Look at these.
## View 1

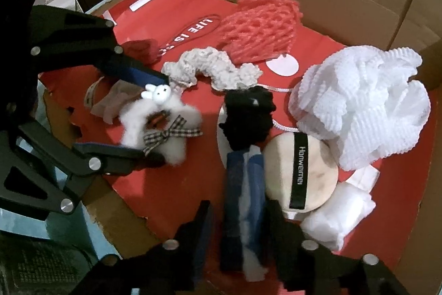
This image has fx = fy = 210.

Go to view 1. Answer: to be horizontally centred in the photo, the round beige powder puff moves left.
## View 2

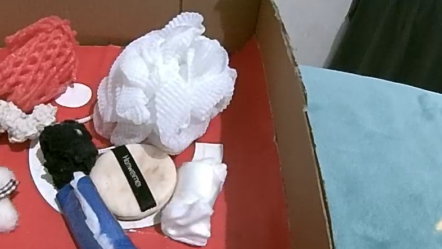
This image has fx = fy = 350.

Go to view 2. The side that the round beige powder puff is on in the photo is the left.
